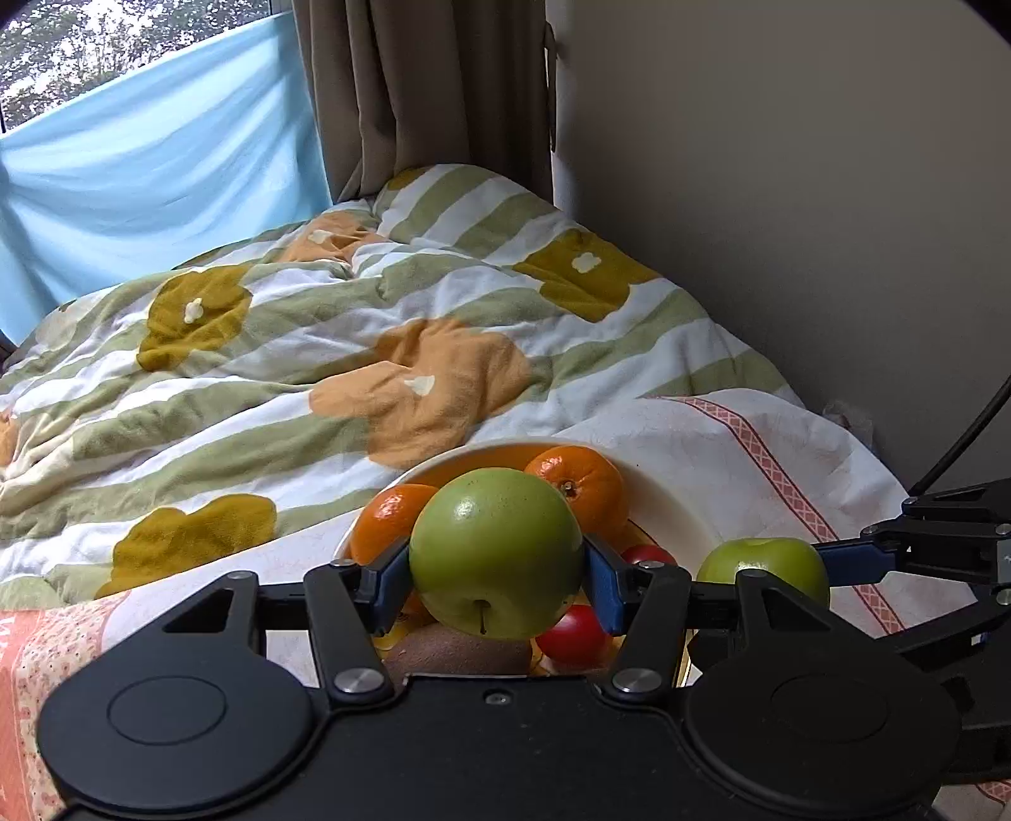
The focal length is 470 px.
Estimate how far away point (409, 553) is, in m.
0.13
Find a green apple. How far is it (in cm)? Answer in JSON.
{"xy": [496, 542], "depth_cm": 12.2}
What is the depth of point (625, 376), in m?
0.58
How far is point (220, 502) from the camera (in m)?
0.48
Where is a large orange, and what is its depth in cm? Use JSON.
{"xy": [587, 480], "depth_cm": 22.2}
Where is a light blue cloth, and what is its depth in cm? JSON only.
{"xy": [194, 152], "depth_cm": 89.6}
